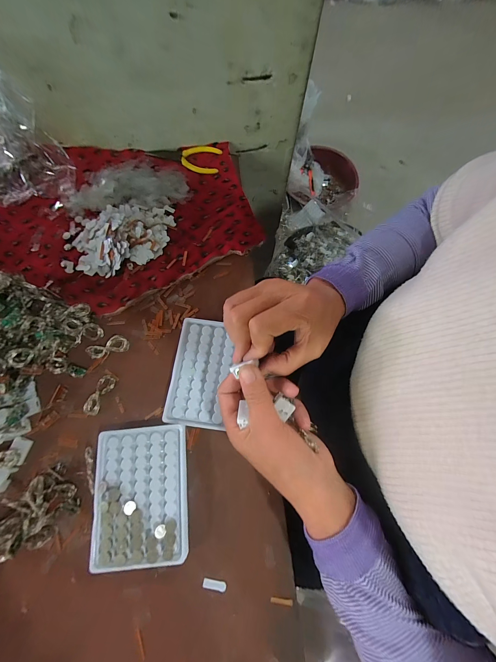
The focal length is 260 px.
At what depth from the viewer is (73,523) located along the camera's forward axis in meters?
0.284

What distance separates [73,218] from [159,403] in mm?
305

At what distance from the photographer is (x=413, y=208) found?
341 millimetres

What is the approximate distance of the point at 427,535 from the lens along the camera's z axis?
18.6 centimetres

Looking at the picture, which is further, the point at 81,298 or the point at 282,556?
the point at 81,298

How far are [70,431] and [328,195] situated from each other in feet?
4.853

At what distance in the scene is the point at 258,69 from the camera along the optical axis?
1.153 ft

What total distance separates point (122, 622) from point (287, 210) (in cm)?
132.6

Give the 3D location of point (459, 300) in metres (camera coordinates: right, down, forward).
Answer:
(0.165, -0.024, 0.205)

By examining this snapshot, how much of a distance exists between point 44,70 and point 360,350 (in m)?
0.516

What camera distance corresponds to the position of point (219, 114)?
1.326ft

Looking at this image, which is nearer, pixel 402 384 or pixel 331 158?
pixel 402 384

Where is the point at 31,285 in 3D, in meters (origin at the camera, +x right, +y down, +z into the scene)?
(-0.286, -0.060, 0.347)

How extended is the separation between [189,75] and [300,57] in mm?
151

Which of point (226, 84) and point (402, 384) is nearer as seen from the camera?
point (402, 384)

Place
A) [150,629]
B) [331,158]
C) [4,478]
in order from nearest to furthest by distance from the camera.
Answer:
[150,629]
[4,478]
[331,158]

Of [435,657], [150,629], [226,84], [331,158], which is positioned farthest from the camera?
[331,158]

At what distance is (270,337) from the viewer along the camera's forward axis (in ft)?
0.711

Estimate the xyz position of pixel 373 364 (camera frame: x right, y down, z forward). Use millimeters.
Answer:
(123, 33, 257)

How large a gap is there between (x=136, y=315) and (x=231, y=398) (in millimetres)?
183

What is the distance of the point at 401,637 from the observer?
197 millimetres

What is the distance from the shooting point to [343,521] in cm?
21.4

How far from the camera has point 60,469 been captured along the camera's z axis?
0.296 m
